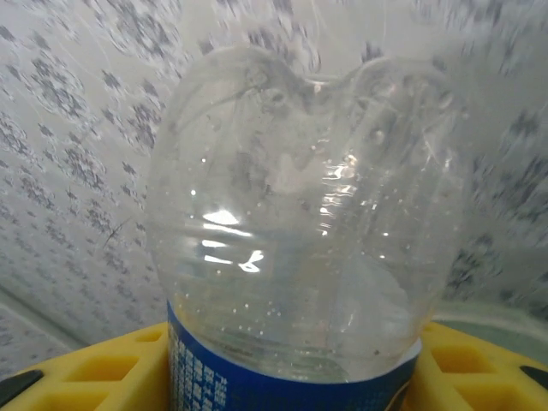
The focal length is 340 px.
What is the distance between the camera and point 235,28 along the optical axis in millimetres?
189

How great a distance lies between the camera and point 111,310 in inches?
23.56

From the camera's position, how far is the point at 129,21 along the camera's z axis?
20.7 centimetres

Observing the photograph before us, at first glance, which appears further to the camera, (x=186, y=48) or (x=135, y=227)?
(x=135, y=227)

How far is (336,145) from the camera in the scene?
0.671 ft

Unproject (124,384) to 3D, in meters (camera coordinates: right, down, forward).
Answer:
(-0.028, 0.033, 0.061)

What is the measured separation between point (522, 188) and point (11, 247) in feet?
2.23

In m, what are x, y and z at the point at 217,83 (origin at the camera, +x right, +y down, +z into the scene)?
(-0.037, -0.078, 0.213)

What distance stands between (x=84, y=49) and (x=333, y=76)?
0.579 feet

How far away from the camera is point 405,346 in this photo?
7.1cm

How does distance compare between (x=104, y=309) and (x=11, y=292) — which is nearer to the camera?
(x=104, y=309)

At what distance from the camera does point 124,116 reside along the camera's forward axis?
263 millimetres

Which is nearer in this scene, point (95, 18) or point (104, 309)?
point (95, 18)

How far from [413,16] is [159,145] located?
198mm

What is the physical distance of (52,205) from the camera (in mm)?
404

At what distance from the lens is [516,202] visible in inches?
8.08

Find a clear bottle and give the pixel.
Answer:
(300, 223)

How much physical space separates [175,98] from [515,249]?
260 millimetres
